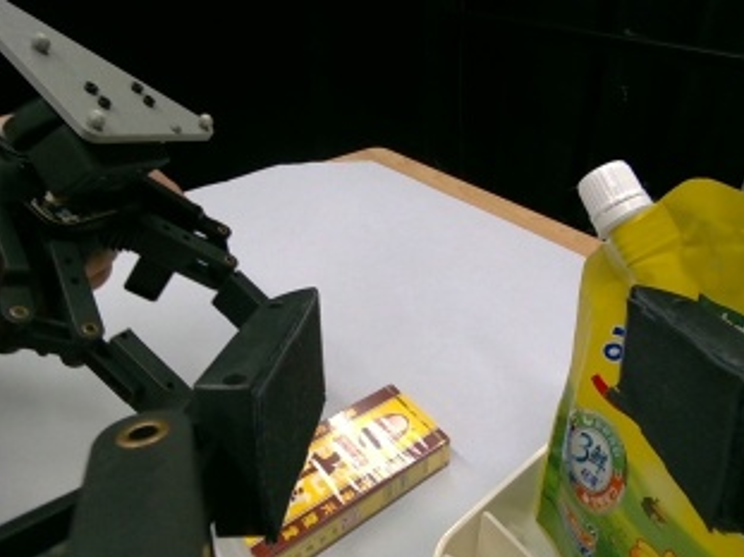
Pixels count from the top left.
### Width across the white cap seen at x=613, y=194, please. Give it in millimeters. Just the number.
19

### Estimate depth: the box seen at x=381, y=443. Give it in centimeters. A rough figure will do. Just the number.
30

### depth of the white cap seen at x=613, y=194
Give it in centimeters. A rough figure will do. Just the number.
18

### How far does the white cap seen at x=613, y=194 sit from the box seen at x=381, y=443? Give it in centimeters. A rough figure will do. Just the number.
19

